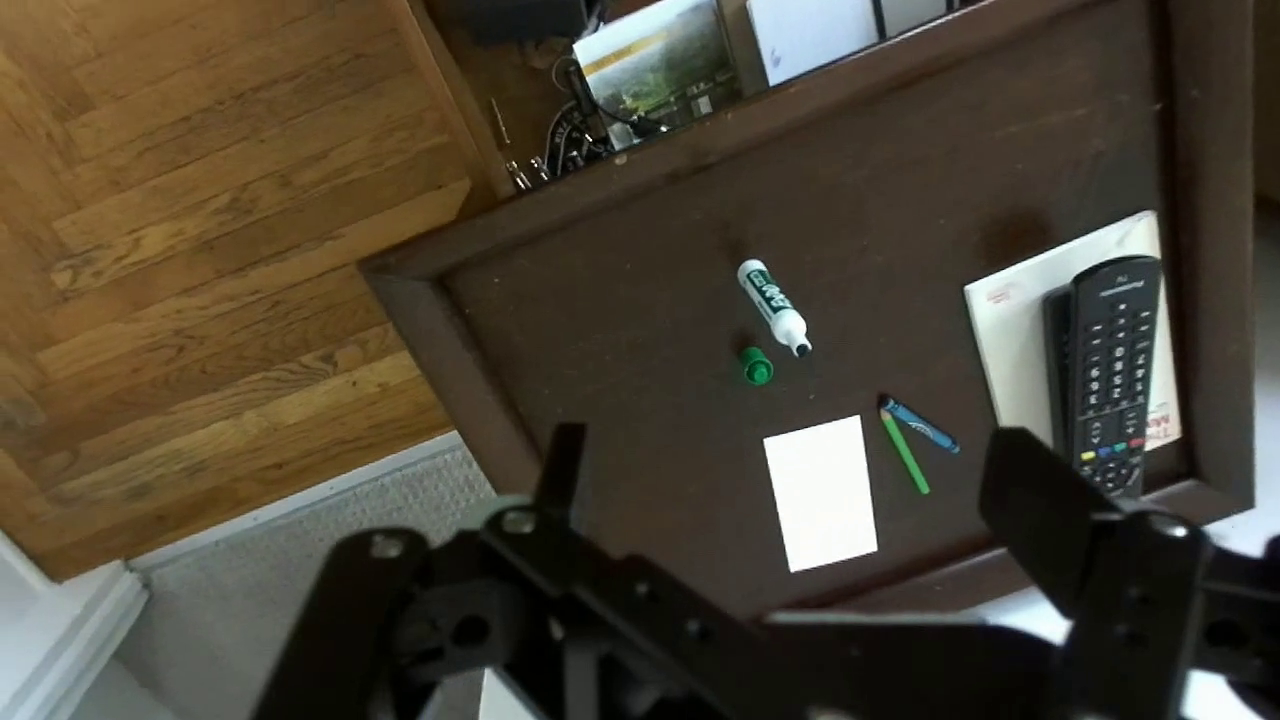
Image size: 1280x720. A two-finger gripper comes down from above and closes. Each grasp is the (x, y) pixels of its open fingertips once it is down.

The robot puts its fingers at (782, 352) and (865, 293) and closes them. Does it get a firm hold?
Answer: No

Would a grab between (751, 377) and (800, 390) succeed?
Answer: No

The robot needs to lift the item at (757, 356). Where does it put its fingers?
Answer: [[726, 371], [780, 345]]

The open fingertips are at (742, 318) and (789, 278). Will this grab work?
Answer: No

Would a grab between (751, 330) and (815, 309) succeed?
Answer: Yes

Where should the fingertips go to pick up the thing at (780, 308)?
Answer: [[753, 338], [813, 300]]

